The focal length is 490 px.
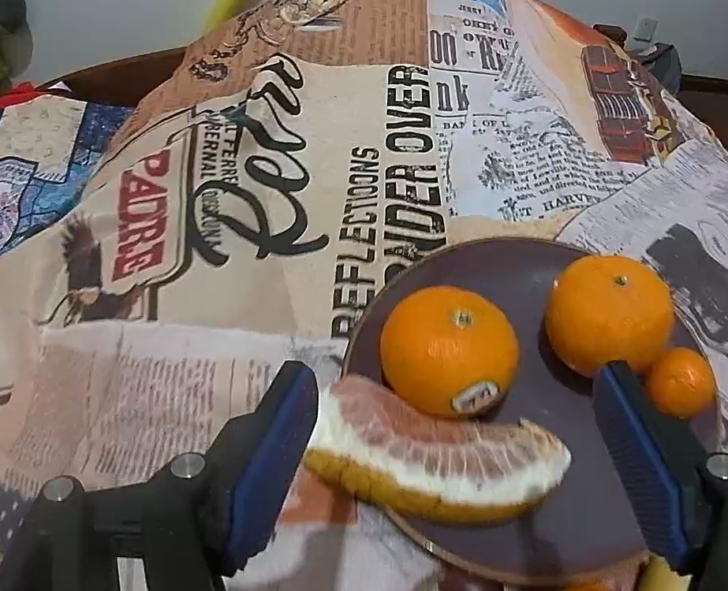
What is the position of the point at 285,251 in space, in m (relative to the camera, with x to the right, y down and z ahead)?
(-0.050, -0.027, 0.304)

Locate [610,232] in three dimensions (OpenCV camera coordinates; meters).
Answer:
(0.165, -0.041, 0.295)

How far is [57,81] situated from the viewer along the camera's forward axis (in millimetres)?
728

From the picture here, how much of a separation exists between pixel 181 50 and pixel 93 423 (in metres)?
0.721

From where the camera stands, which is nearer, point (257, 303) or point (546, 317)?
point (546, 317)

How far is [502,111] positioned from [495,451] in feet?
1.134

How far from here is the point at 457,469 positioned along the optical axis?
18.3 centimetres

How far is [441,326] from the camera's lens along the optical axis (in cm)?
20.3

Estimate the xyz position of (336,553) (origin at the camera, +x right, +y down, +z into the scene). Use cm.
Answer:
(-1.6, 11.0, 18.7)

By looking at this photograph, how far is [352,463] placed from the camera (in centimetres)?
18.6

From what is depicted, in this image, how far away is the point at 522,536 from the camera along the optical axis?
184 millimetres

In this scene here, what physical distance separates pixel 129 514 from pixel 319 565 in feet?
0.437

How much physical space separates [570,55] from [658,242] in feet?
1.065

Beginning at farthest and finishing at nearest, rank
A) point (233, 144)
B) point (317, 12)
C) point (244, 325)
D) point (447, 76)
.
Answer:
point (317, 12) > point (447, 76) > point (233, 144) > point (244, 325)

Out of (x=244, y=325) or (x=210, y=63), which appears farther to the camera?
(x=210, y=63)

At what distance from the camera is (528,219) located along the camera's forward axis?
1.066ft

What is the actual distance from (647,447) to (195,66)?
608 millimetres

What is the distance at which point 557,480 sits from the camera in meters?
0.190

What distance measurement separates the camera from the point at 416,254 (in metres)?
0.300

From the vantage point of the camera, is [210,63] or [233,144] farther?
[210,63]

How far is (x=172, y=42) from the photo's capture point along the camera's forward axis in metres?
1.260

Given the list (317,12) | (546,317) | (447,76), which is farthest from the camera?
(317,12)

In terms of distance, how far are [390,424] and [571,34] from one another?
0.563m
